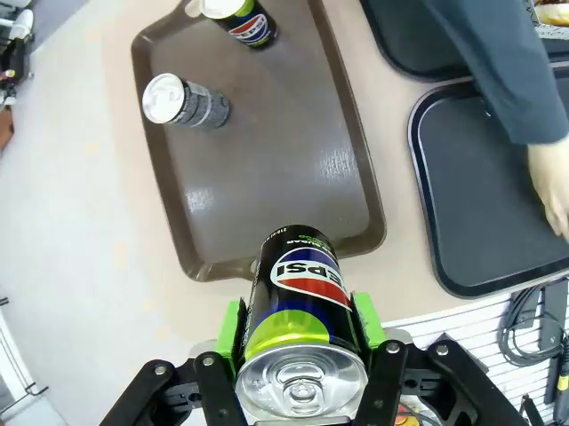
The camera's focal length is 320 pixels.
Tell me the distance between the camera and the point at (332, 318).
Options: 29 millimetres | 112 millimetres | 57 millimetres | 220 millimetres
112 millimetres

At what distance from the camera does the point at (519, 334) appear?
Options: 765 millimetres | 1876 millimetres | 489 millimetres | 1198 millimetres
489 millimetres

How far away from the viewer does the point at (26, 142) sit?
Options: 549 millimetres | 301 millimetres
549 millimetres

Could you work out the distance between the point at (332, 318) and the point at (26, 142)?
Options: 773 millimetres | 1202 millimetres | 497 millimetres
773 millimetres

